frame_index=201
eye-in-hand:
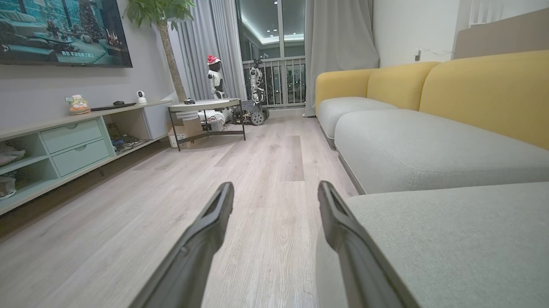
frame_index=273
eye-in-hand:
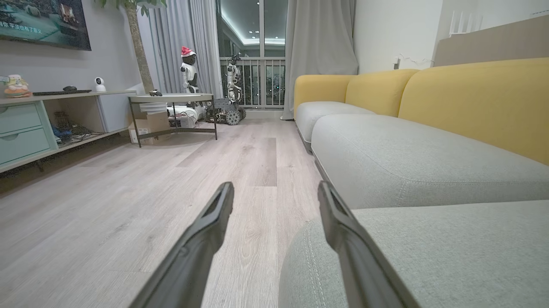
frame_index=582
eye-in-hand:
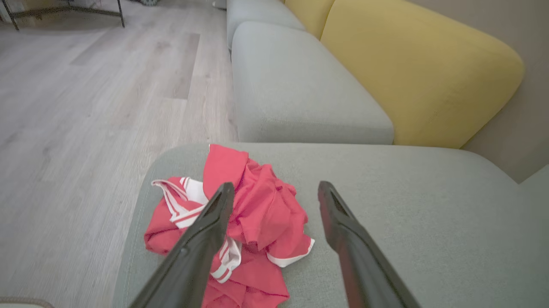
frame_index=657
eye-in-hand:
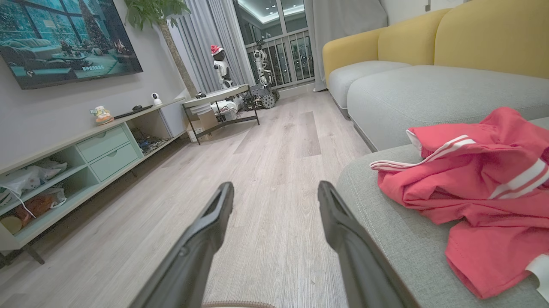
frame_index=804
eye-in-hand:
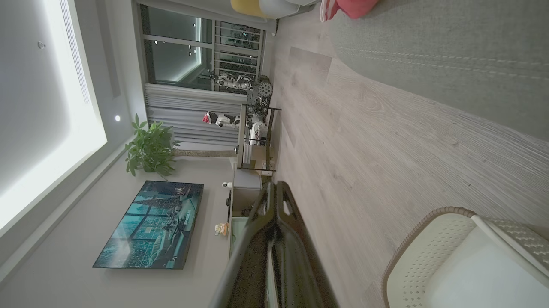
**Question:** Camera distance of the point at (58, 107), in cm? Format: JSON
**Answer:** {"result_cm": 250}

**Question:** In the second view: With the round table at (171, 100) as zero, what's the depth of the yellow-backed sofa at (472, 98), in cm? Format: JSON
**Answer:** {"result_cm": -91}

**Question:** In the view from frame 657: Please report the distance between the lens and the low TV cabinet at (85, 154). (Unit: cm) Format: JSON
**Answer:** {"result_cm": 143}

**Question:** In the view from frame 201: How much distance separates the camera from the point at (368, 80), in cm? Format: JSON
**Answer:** {"result_cm": 248}

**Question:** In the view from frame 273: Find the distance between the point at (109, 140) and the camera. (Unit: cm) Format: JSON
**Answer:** {"result_cm": 217}

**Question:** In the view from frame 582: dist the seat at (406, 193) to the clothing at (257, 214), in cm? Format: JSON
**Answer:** {"result_cm": 43}

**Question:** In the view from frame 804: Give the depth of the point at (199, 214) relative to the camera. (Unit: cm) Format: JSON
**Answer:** {"result_cm": 242}

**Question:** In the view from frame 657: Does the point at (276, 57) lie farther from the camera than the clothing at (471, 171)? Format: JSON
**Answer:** {"result": true}

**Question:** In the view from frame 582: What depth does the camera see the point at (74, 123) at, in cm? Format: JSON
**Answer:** {"result_cm": 95}

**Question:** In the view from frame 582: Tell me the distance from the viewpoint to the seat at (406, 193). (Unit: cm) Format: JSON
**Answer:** {"result_cm": 54}

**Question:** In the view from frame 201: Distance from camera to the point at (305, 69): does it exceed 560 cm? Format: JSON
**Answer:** {"result": false}

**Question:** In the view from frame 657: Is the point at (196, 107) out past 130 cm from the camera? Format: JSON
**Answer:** {"result": true}

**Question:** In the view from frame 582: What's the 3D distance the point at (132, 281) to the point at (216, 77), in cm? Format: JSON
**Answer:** {"result_cm": 152}

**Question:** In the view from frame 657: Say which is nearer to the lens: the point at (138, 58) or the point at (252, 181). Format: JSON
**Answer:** {"result": "point at (252, 181)"}

